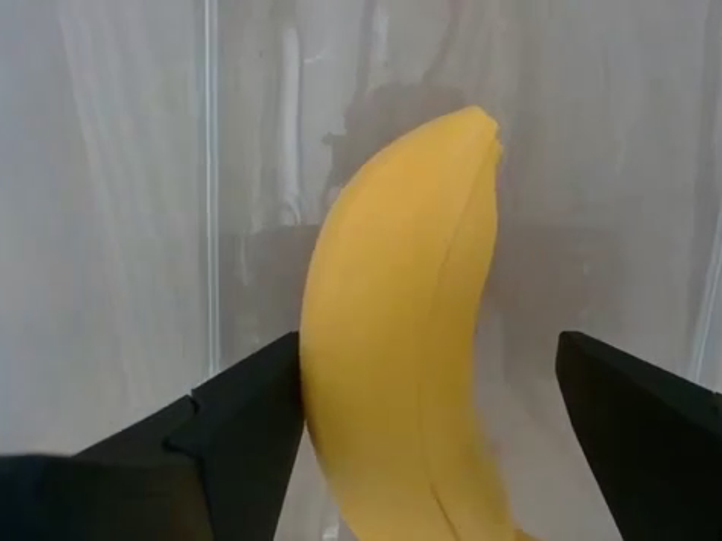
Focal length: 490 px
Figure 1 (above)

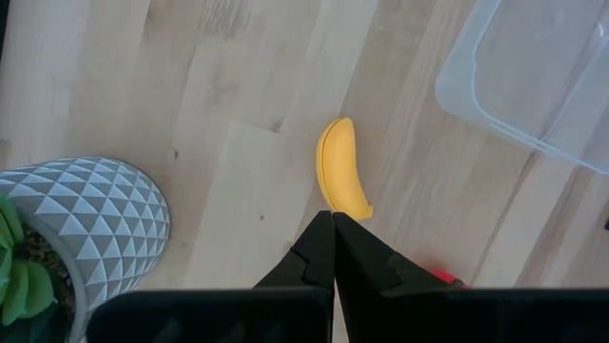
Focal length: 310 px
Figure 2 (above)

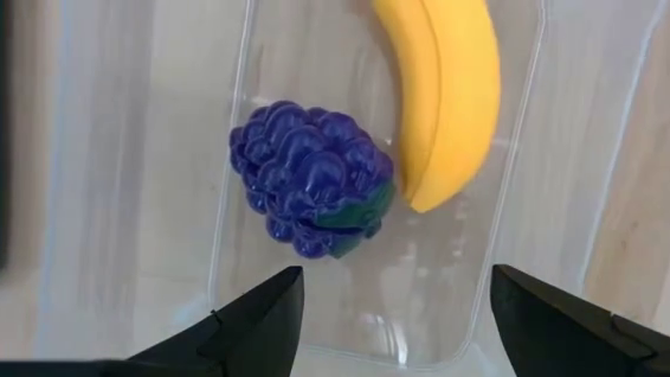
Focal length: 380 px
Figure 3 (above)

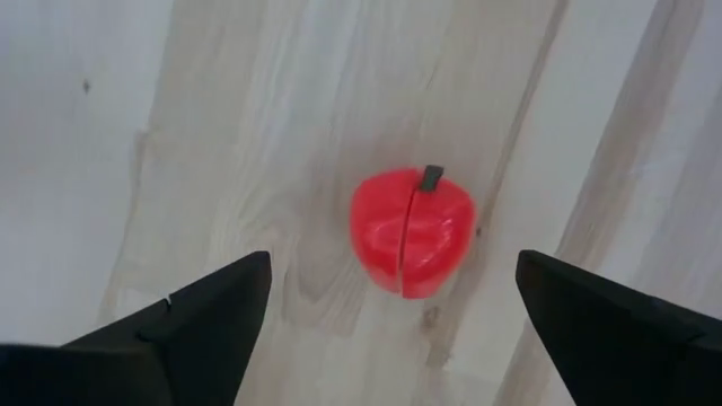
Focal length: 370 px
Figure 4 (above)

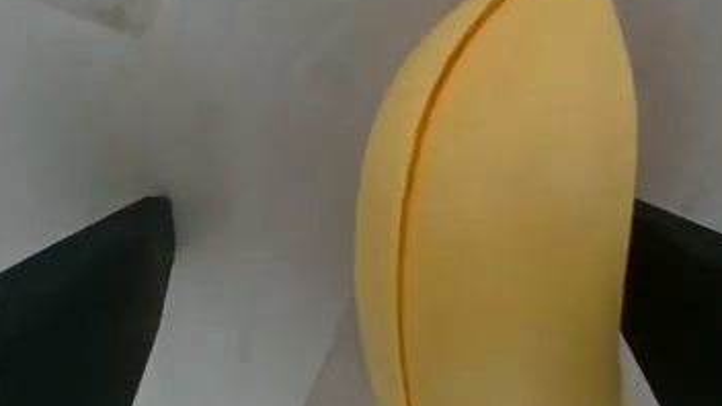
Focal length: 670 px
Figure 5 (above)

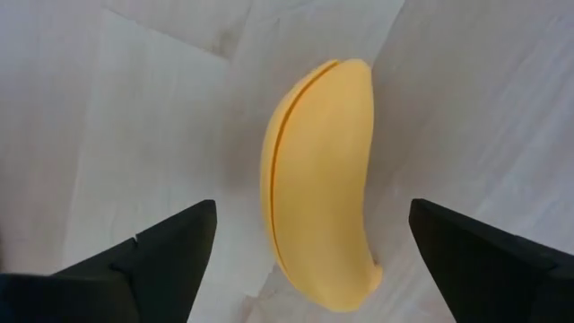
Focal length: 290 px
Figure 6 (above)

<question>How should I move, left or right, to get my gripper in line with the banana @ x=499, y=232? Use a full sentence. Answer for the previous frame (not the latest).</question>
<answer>To reach the banana @ x=499, y=232, the hand has to go right.</answer>
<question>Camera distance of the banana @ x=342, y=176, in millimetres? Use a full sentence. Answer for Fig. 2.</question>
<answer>Along the camera's viewing axis, the banana @ x=342, y=176 is 263 millimetres out.</answer>
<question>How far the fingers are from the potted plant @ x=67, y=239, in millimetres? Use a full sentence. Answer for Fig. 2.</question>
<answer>The separation between the fingertips and the potted plant @ x=67, y=239 measures 161 millimetres.</answer>
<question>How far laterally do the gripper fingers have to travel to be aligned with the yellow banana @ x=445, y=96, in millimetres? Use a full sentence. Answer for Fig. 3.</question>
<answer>Measured left/right from the fingertips, the yellow banana @ x=445, y=96 sits 18 millimetres right.</answer>
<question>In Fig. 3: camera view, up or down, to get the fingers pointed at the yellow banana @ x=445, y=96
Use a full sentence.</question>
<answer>Per the wrist feed, pointing the jaws at the yellow banana @ x=445, y=96 needs a move up.</answer>
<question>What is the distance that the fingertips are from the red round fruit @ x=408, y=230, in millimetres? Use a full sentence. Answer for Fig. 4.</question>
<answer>Measured from the fingertips, the red round fruit @ x=408, y=230 is 41 millimetres away.</answer>
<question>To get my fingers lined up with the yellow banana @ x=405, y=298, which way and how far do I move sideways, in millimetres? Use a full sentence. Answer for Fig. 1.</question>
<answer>The lateral move that lines the hand up with the yellow banana @ x=405, y=298 is 8 millimetres left.</answer>
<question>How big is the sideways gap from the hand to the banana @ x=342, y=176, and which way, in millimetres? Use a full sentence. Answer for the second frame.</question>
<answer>In the left-right direction, the banana @ x=342, y=176 is displaced from the claw by 19 millimetres right.</answer>
